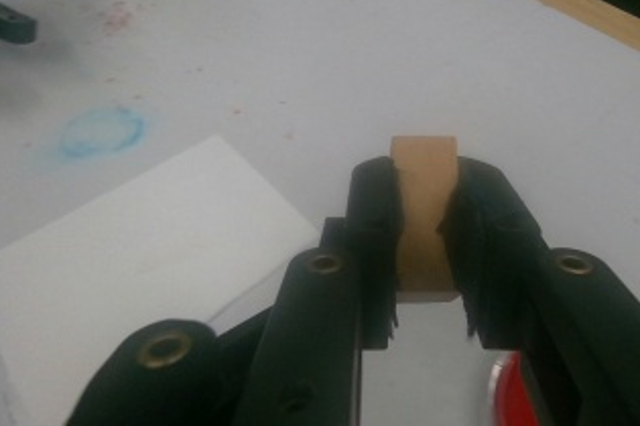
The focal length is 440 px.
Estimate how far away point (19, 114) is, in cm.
28.9
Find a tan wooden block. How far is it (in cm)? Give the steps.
Pixel: (421, 209)
Edges: (424, 136), (424, 301)
Size in pixels = 301 − 136 = 165 px
Physical size ≈ 3.8 cm
Depth = focal length × physical size ÷ size in pixels = 440 × 3.8 ÷ 165 = 10.1 cm
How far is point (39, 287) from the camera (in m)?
0.22
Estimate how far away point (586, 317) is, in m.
0.06
